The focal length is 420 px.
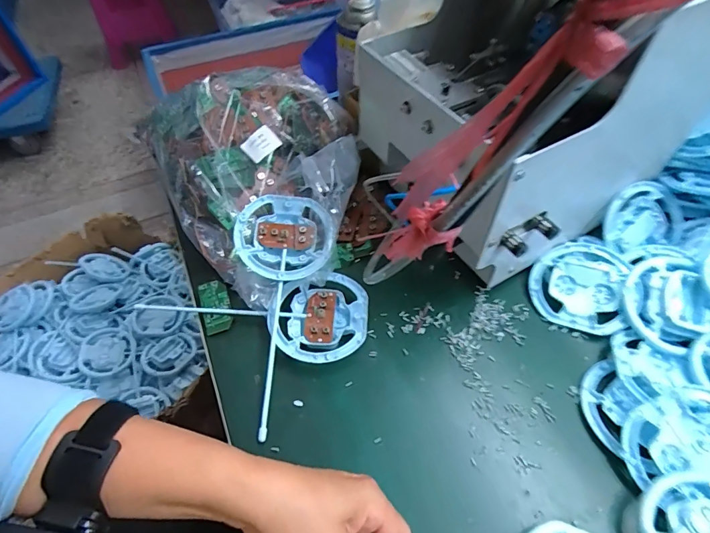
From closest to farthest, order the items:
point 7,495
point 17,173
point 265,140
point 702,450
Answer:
point 7,495
point 702,450
point 265,140
point 17,173

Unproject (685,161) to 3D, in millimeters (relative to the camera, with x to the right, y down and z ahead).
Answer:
(380, -121, 479)

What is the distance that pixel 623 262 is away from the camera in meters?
0.456

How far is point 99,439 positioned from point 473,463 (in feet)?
0.948

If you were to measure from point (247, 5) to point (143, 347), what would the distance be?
143.1 cm

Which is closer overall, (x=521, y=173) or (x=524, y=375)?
(x=521, y=173)

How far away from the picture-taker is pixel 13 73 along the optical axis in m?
1.643

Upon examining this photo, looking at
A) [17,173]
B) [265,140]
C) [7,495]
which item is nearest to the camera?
[7,495]

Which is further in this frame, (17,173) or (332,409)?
(17,173)

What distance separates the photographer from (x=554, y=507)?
0.342 m

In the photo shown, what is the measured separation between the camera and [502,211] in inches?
13.52

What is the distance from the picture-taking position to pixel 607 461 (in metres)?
0.365

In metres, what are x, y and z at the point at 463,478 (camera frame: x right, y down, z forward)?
(0.093, 0.181, 0.355)

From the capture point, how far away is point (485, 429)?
38.0 centimetres

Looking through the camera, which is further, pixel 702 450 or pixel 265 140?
pixel 265 140

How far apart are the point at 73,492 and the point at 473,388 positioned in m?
0.323

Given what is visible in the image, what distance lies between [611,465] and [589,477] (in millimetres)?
25

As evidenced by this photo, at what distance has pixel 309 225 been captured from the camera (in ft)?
1.499

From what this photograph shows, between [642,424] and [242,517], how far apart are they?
0.329 metres

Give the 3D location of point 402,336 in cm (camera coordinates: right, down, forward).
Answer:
(5.0, 7.4, 43.8)

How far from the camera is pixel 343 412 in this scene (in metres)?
0.387

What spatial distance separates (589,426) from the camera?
0.379 meters

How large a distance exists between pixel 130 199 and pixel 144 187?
7.2cm
